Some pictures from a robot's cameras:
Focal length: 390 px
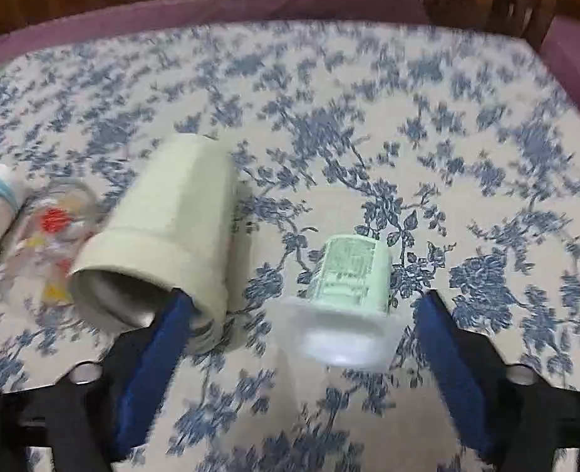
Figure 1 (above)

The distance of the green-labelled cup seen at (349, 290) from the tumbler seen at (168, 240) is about ninety-five millimetres.
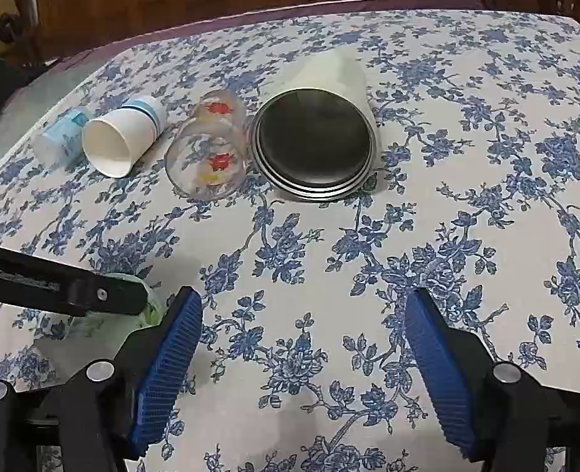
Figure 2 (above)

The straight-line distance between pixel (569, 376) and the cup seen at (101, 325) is two hundred ninety-seven millimetres.
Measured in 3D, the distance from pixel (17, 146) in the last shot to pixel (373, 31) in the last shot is six hundred forty-one millimetres.
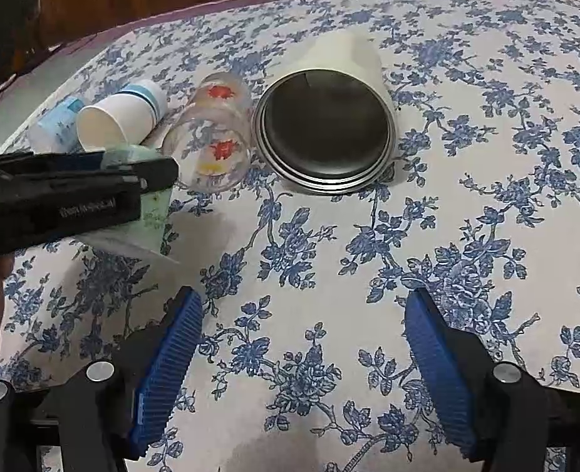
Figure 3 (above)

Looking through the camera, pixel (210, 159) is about three hundred twenty millimetres away.
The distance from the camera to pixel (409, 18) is four hundred fifty-three millimetres.
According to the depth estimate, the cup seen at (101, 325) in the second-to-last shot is two hundred fifty millimetres from the camera.
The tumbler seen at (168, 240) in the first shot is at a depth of one hundred eighty-six millimetres.
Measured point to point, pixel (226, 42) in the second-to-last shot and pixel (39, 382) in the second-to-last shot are six hundred fourteen millimetres apart.
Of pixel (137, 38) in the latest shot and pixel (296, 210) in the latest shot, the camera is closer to pixel (296, 210) in the latest shot.
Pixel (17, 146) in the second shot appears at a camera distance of five hundred forty-four millimetres.
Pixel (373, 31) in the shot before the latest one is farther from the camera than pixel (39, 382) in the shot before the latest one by three hundred fifteen millimetres.
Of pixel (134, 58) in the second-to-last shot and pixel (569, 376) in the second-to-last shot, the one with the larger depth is pixel (134, 58) in the second-to-last shot.
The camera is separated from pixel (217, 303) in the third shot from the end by one hundred ninety-five millimetres.
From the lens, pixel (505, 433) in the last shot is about sixty millimetres away.
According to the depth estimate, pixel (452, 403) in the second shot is eighty-two millimetres from the camera.
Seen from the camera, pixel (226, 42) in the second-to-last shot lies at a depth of six hundred twenty-eight millimetres.
